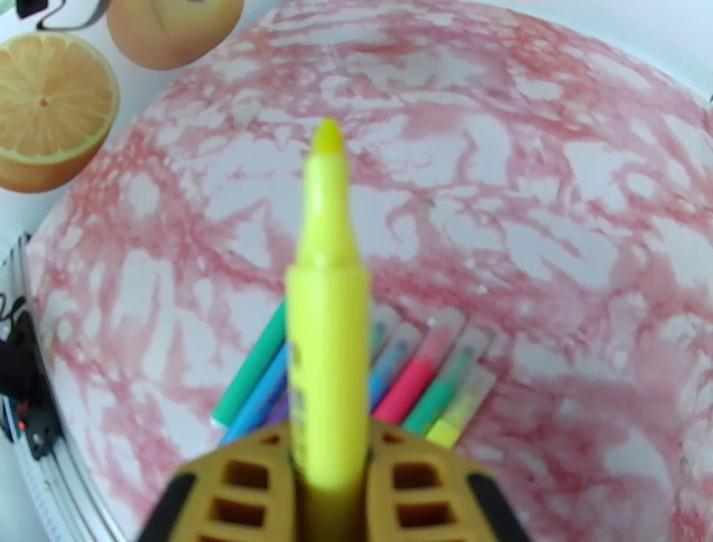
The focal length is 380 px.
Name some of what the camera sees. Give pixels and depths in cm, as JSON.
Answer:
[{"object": "pen caps", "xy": [444, 327], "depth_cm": 20.3}]

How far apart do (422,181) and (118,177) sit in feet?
1.212

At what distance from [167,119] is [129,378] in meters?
0.342

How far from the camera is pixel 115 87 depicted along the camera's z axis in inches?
19.40

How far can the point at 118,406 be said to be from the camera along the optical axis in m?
0.244

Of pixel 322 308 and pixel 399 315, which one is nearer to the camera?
pixel 322 308

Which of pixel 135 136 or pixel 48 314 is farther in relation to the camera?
pixel 135 136

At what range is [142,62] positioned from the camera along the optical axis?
50.2 centimetres

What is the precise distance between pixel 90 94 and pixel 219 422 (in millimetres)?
566

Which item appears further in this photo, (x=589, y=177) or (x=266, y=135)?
(x=266, y=135)

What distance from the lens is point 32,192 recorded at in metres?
0.455

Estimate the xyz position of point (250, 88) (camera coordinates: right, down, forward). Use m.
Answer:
(-0.102, -0.200, 0.404)

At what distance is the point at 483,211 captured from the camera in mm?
239

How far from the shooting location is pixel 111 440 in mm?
230

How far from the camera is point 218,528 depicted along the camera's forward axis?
46mm

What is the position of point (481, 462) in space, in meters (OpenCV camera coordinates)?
(0.079, 0.111, 0.165)

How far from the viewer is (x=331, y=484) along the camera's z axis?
6.2cm

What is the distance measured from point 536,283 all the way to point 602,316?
0.052 m
